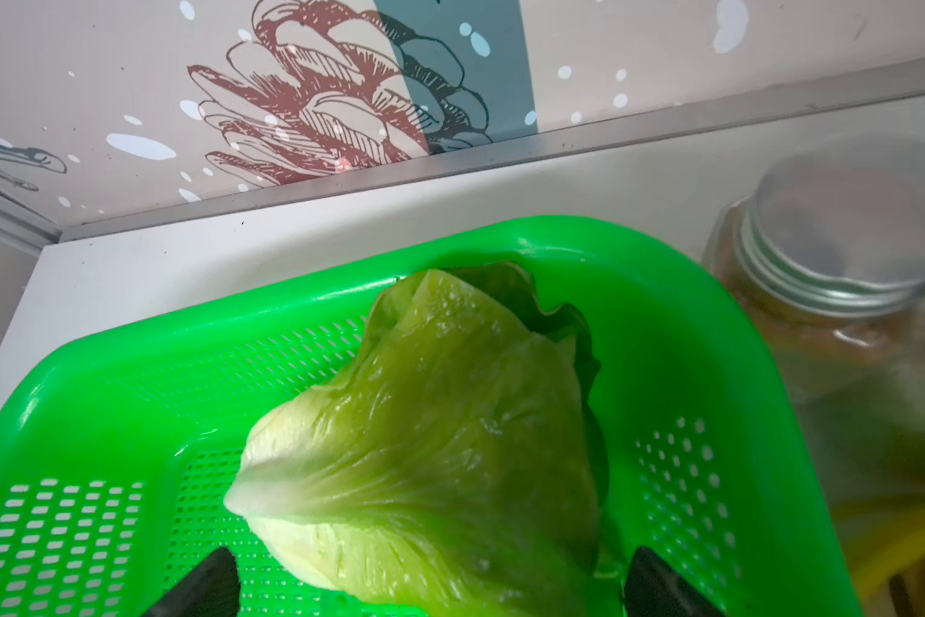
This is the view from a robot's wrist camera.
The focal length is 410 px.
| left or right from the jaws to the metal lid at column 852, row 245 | Right |
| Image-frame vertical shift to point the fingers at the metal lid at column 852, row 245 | Up |
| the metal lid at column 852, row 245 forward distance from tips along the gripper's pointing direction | 3.5cm |
